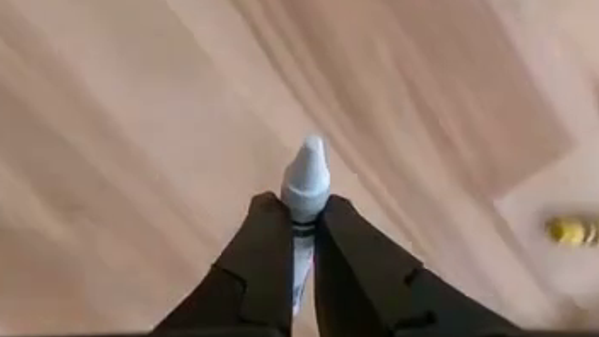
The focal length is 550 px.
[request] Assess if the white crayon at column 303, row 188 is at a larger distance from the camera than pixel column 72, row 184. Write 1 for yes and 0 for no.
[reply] 0
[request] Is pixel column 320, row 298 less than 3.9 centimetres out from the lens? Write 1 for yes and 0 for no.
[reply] 0
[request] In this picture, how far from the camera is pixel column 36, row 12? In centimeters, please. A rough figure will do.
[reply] 15 centimetres
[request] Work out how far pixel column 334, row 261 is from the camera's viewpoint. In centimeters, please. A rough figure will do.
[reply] 8 centimetres
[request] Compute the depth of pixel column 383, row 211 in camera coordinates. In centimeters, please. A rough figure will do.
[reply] 20 centimetres
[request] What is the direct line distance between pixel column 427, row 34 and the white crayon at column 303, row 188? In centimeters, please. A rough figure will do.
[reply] 9 centimetres
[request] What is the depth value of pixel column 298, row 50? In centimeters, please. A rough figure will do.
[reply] 16 centimetres
